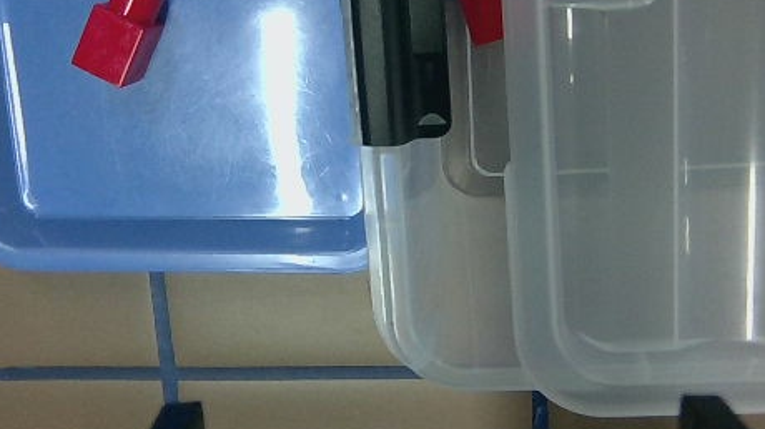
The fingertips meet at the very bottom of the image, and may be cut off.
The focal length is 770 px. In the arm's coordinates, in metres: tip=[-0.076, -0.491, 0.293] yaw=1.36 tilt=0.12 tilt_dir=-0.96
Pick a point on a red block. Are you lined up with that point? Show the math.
Red block: pixel (123, 30)
Where the gripper would land: (439, 211)
Offset right in the picture ≈ -0.172 m
Offset up in the picture ≈ 0.066 m
Picture right, in the arm's axes = (cos(yaw), sin(yaw)) = (cos(1.36), sin(1.36)) = (0.209, 0.978)
Picture up, in the arm's axes = (-sin(yaw), cos(yaw)) = (-0.978, 0.209)
Move = offset right × picture right + offset up × picture up = -0.172 × (0.209, 0.978) + 0.066 × (-0.978, 0.209) = (-0.100, -0.154) m
Goal = tip + move = (-0.076, -0.491) + (-0.100, -0.154) = (-0.176, -0.645) m
Length of the move = √((-0.100)² + (-0.154)²) = 0.184 m
Lined up (within 0.02 m)? 0.184 ≥ 0.02, so no
